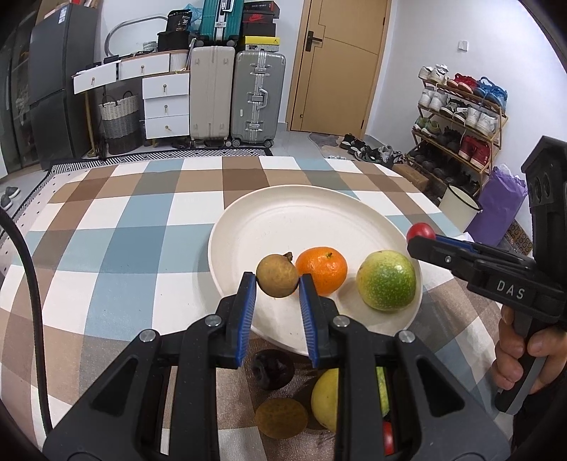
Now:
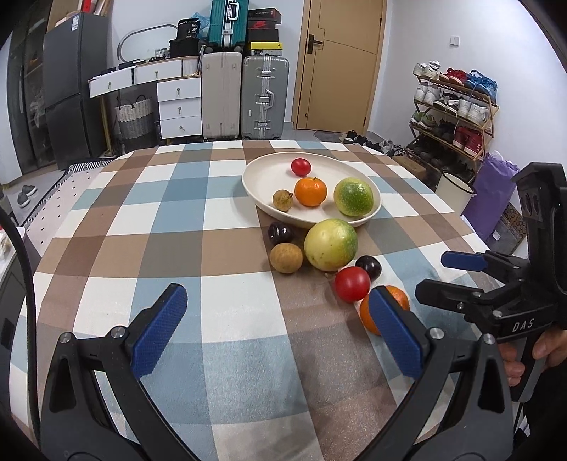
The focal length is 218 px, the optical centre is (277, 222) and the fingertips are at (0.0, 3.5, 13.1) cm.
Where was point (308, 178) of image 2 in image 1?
[319, 253]
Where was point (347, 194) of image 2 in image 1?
[379, 282]
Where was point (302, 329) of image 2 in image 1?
out of view
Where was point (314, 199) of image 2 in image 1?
[328, 289]
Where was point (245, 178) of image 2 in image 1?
[215, 240]
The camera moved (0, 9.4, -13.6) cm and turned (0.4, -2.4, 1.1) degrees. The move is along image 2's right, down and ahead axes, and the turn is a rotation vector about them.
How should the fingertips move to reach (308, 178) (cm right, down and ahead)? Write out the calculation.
Match in image 1: (319, 253)
Lens distortion: small
With the camera's turn undone = (319, 253) rotated by (-0.4, 2.4, -1.1) degrees = (329, 254)
Parallax in y = 254 - 178 = 76 px
Pixels from centre = 254 - 222 = 32 px
Depth = (focal length * move down - pixels from centre * move ahead) / parallax = (218 * 9.4 - 32 * (-13.6)) / 76 = (2049.2 - (-435.2)) / 76 = 2484.4 / 76 = 32.7 cm
Right of the camera = (x - centre x) * depth / focal length = (308 - 277) * 32.7 / 218 = 4.7 cm
Down from the camera = (y - centre y) * depth / focal length = (178 - 222) * 32.7 / 218 = -6.6 cm
From the fingertips = (right, down, depth) - fingertips = (4.7, -6.6, 32.7) - (0.0, 3.5, 13.1) = (4.7, -10.1, 19.6) cm
Between the fingers? no
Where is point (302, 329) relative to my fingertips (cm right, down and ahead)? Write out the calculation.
Match in image 1: out of view, so can't triangulate
Depth: about 18.3 cm
Right of the camera: about 2.3 cm
Down from the camera: about 9.9 cm
From the fingertips = (right, down, depth) - fingertips = (2.3, 9.9, 18.3) - (0.0, 3.5, 13.1) = (2.3, 6.4, 5.2) cm
Between the fingers? no
